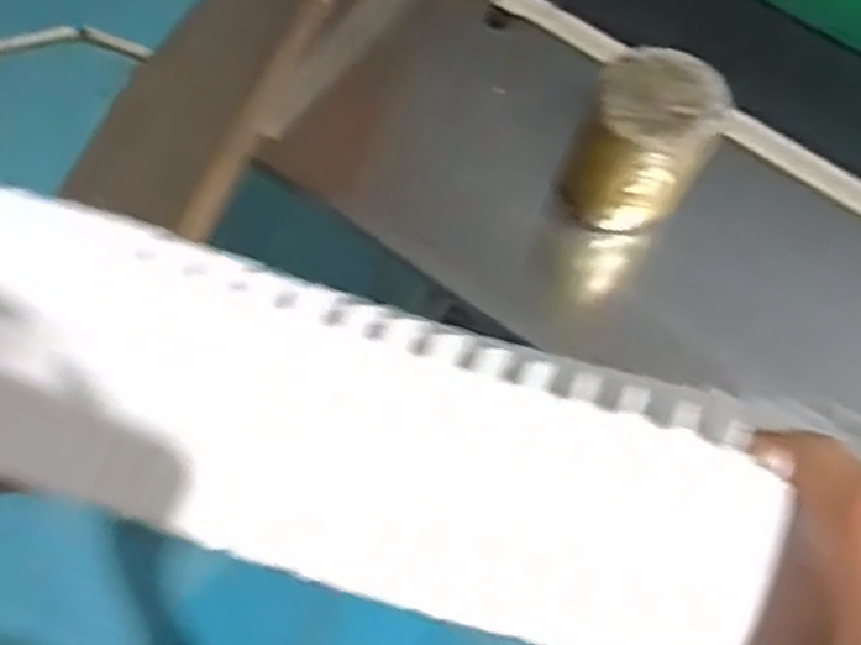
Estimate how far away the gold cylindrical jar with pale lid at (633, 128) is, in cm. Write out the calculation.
Endpoints: (679, 50), (605, 233)
True span ≈ 13.6 cm
Apparent span = √((679 − 605)² + (233 − 50)²) = 197 px
Focal length ≈ 940 px
Depth = focal length × true span ÷ apparent span = 940 × 13.6 ÷ 197 = 64.9 cm
